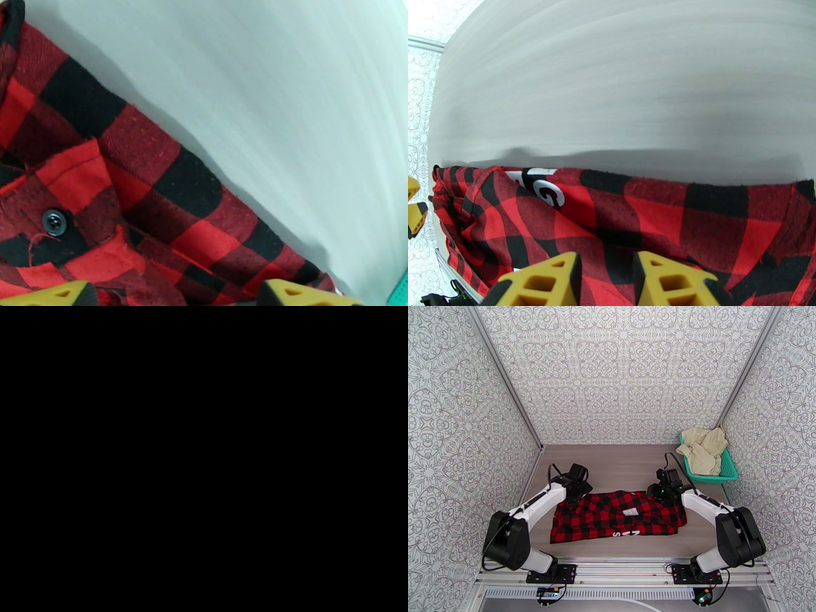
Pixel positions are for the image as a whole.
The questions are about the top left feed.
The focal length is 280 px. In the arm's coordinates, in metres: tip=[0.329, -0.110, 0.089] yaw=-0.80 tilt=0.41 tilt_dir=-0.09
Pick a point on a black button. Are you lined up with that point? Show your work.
Black button: at (53, 222)
Spot straight below the gripper: (135, 230)
Error right in the picture ≈ -0.041 m
Error up in the picture ≈ 0.018 m
Picture right, in the arm's axes = (cos(yaw), sin(yaw)) = (cos(-0.80), sin(-0.80)) = (0.697, -0.717)
Picture up, in the arm's axes = (-sin(yaw), cos(yaw)) = (0.717, 0.697)
Move = error right · picture right + error up · picture up = -0.041 · (0.697, -0.717) + 0.018 · (0.717, 0.697) = (-0.016, 0.042) m
New position = tip + move = (0.329, -0.110) + (-0.016, 0.042) = (0.313, -0.068) m
Distance to move = √((-0.016)² + 0.042²) = 0.045 m
Lined up (within 0.02 m)? 0.045 ≥ 0.02, so no
